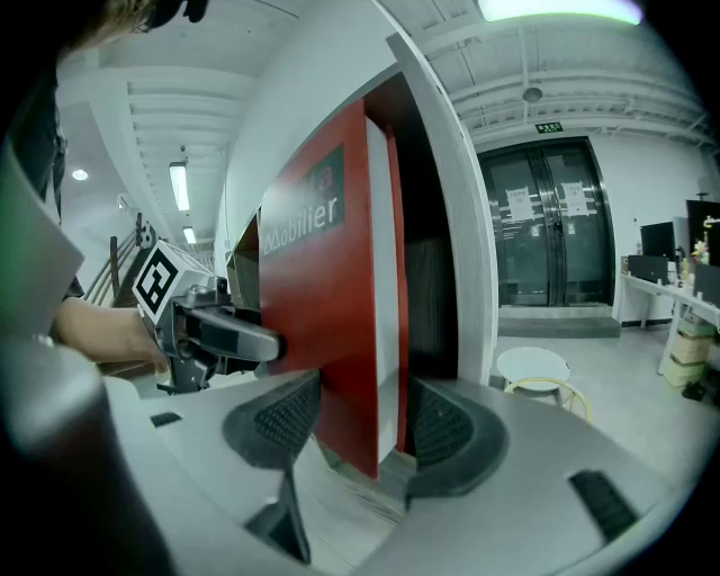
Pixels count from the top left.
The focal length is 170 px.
[request] how far away is the surface at x=345, y=333 from the camera in this shot
[reply] Close to 0.096 meters.
[request] Find a book. Give the pixel, then the depth in m.
[reply] x=320, y=304, 0.107 meters
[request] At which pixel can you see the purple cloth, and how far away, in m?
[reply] I can't see the purple cloth here.
[request] Which of the two, the surface at x=306, y=204 or the surface at x=209, y=276, is further from the camera?
[reply] Looks like the surface at x=209, y=276.
